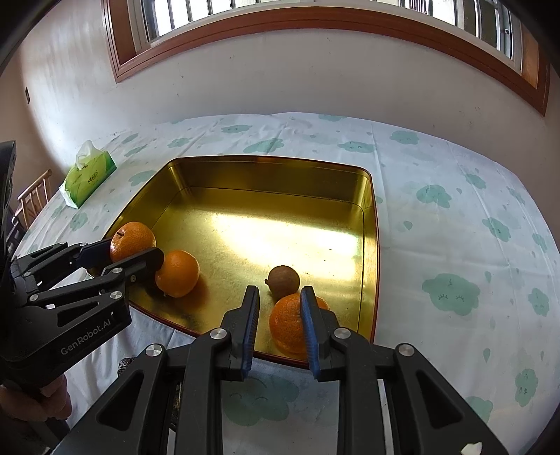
the small brown round fruit located at column 284, row 280 range from camera - 15 centimeters
point column 350, row 204 observed depth - 22 centimeters
farther object (point column 433, row 336 | point column 189, row 351) - Point column 433, row 336
range to the orange located at column 287, row 326 - 12 centimeters
measured depth of point column 331, row 328 - 8 centimeters
